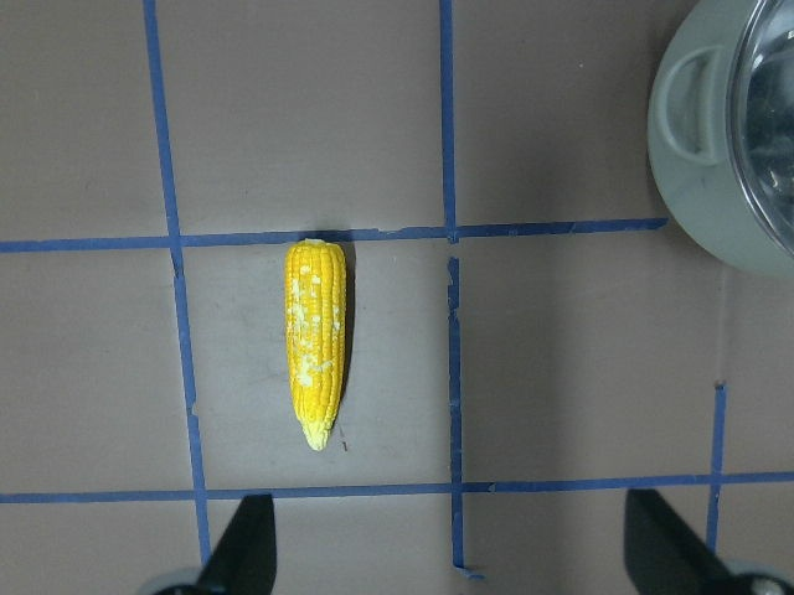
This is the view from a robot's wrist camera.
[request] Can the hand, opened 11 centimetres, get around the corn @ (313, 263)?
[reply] Yes.
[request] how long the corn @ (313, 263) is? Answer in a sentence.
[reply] End to end, the corn @ (313, 263) spans about 18.1 centimetres.
